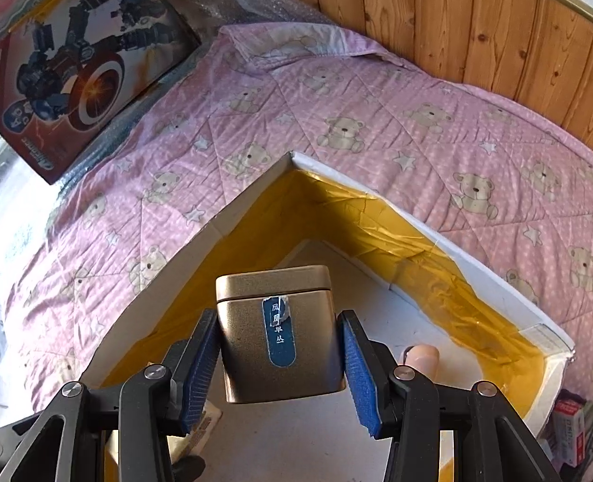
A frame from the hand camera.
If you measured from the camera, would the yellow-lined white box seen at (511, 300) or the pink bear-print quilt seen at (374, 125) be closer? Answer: the yellow-lined white box
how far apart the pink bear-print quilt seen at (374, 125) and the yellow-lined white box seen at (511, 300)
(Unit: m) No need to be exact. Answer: about 0.29 m
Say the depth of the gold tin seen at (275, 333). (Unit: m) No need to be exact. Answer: about 0.10 m
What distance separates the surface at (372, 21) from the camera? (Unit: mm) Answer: about 380 mm
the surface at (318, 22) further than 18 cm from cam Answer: yep
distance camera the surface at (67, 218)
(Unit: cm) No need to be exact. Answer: about 37 cm
